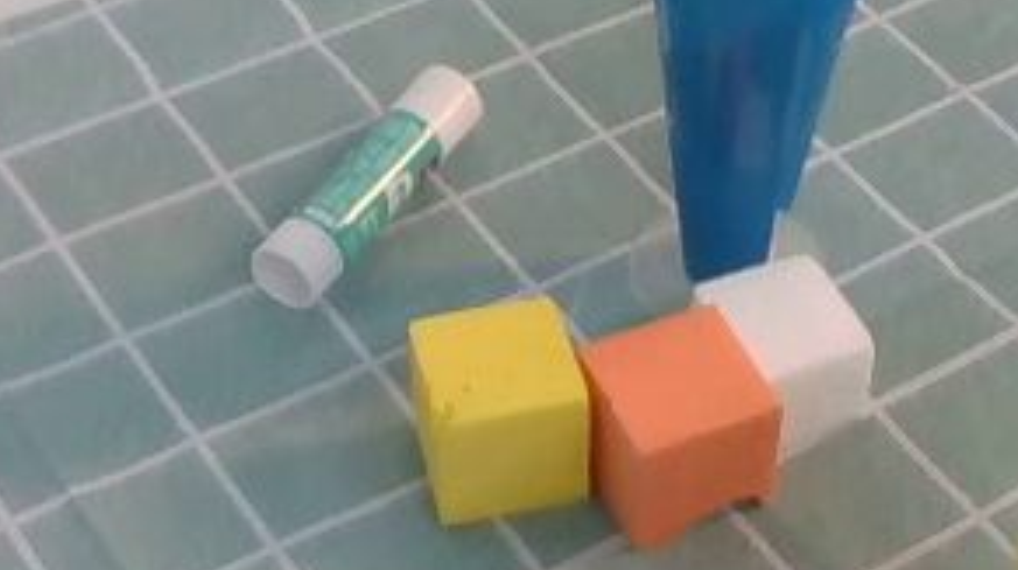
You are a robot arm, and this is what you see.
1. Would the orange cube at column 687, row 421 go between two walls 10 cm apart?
yes
